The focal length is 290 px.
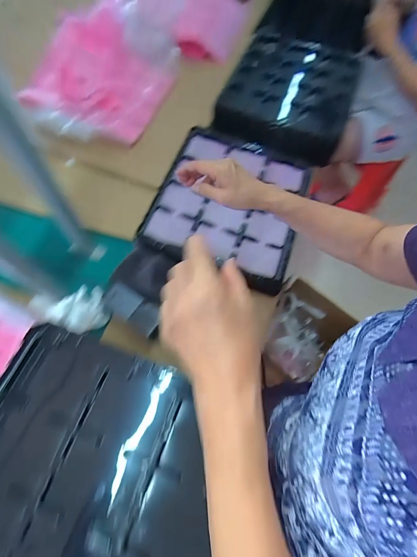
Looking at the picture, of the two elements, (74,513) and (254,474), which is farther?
(74,513)

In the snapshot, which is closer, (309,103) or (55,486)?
(55,486)

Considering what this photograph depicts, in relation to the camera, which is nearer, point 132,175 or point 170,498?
point 170,498

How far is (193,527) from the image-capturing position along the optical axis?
1.064ft

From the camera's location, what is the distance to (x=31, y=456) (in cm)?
34.1

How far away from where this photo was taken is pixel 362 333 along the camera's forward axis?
1.004ft

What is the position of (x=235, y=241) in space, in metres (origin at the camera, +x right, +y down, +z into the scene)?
(0.061, -0.082, 0.639)

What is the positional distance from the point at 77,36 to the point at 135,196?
49.6 centimetres

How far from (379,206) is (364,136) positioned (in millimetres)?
474

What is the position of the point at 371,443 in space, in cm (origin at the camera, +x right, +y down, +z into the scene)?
(11.4, 11.5, 20.0)

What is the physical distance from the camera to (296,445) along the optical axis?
263mm

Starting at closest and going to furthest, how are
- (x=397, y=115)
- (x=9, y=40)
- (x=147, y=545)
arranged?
(x=147, y=545) → (x=9, y=40) → (x=397, y=115)

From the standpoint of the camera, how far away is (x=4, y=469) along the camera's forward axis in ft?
1.076

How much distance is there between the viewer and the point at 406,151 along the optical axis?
102.2 centimetres

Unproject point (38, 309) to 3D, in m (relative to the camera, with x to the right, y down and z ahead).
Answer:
(-0.351, 0.064, 0.590)

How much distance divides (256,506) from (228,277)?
0.176 m

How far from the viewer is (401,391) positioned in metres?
0.197

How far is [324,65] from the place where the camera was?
77.8 cm

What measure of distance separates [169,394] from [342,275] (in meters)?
0.688

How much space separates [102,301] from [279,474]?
0.414 meters

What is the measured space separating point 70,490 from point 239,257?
1.535 ft

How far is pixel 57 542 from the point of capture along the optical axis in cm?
30.9

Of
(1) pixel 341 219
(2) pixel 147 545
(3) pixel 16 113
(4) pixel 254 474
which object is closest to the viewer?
(4) pixel 254 474
